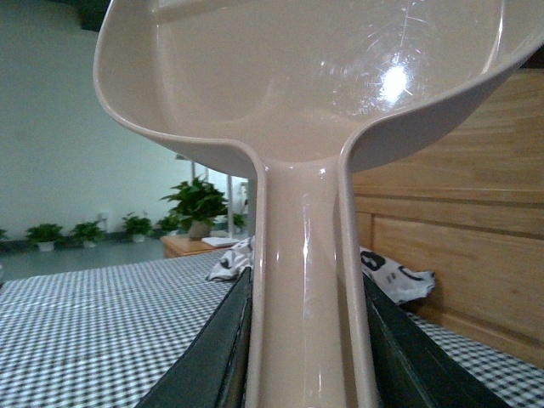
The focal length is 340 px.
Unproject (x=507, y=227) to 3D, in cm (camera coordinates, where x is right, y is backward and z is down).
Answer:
(48.5, -69.0, 3.8)

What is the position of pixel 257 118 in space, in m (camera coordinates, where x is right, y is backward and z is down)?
(-0.008, -0.190, -0.051)

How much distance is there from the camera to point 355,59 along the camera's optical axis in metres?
0.179

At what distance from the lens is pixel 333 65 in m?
0.182

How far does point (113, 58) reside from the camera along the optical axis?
182 mm

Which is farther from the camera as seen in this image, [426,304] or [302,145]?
[426,304]

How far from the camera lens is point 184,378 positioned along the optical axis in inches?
2.44

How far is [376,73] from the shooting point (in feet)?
0.569

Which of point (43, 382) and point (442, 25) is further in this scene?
point (43, 382)

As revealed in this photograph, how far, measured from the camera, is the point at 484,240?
72.8 centimetres

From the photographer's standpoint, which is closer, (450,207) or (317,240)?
(317,240)

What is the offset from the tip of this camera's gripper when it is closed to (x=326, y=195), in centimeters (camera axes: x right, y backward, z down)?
(0.8, -0.4, -2.6)

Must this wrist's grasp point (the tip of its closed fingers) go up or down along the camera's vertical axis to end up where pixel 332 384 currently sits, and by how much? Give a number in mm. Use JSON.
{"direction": "down", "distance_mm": 21}

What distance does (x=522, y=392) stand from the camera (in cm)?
55.6

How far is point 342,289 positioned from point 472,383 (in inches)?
1.37

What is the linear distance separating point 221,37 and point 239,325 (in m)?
0.187

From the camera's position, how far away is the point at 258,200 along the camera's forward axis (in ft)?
0.330

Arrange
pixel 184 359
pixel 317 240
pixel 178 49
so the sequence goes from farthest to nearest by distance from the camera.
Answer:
pixel 178 49, pixel 317 240, pixel 184 359

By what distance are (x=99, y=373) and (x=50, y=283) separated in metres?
0.719

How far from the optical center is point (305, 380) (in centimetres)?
8.2

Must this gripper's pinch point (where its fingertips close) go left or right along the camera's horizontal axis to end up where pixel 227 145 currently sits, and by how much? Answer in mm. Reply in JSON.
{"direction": "left", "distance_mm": 23}

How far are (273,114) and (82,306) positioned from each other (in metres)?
1.008

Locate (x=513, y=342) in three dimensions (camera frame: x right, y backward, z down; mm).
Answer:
(480, -666, 266)

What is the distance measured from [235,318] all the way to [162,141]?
0.246 feet

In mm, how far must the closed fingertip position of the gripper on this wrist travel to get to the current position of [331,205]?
24

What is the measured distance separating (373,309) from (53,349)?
85.8cm

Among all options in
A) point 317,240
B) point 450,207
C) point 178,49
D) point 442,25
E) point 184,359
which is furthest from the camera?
point 450,207
